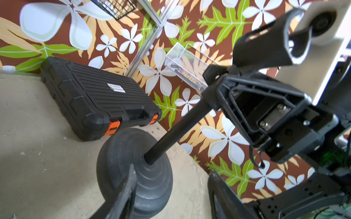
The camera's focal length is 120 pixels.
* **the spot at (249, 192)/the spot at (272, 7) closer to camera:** spot at (272, 7)
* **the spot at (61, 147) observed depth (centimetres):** 27
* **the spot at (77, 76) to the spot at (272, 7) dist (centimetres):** 78
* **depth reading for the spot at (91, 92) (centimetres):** 36
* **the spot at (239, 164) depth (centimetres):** 63
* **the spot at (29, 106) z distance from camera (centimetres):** 30
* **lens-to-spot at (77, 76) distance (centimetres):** 37
